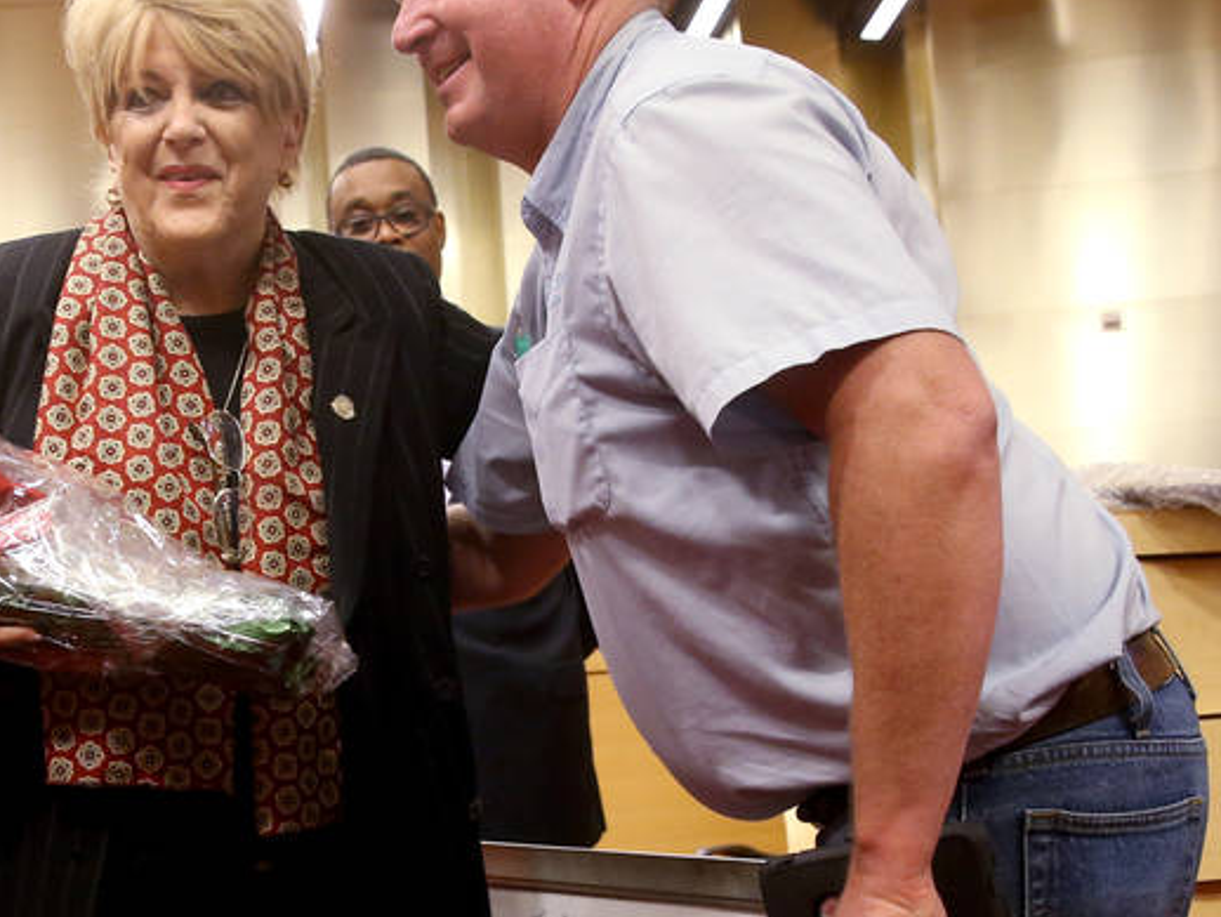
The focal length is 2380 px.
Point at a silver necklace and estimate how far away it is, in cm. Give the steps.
Position in the image: (229, 460)
Edges: (227, 564), (248, 335)
Span in pixels = √((248 − 227)² + (564 − 335)²) = 230 px
True span ≈ 17.5 cm
Depth = focal length × true span ÷ span in pixels = 2380 × 17.5 ÷ 230 = 181.1 cm
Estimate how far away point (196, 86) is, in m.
1.764
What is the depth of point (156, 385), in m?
1.809
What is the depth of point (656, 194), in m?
1.549
